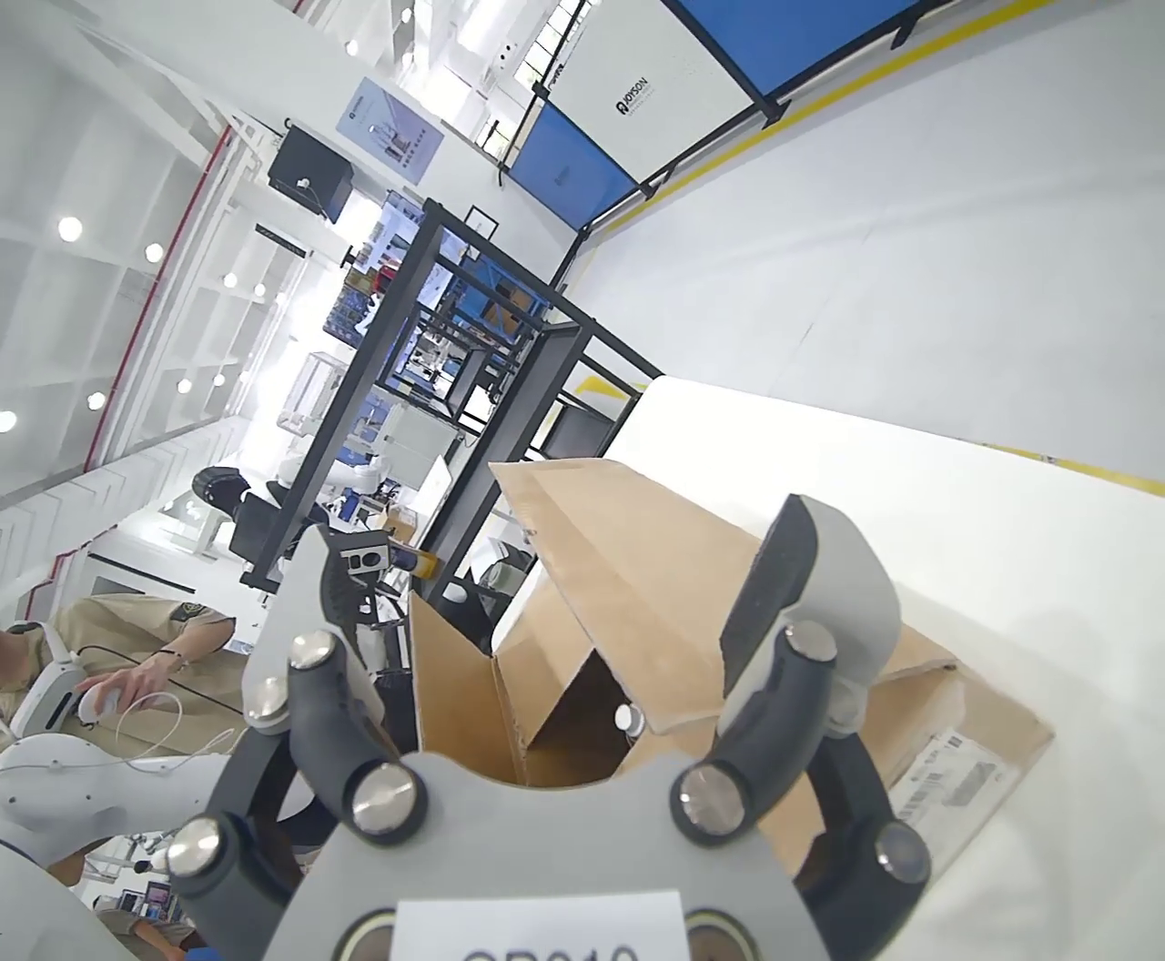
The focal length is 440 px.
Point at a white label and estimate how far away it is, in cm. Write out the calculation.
Location: (608, 925)
Edge pixels: (395, 925), (684, 925)
Apparent span = 684 - 395 = 289 px
Real span ~ 3.2 cm
Distance = focal length * real span / apparent span = 440 * 3.2 / 289 = 4.9 cm
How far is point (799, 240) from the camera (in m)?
1.572
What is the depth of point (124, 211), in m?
3.282
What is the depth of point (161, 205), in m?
3.574
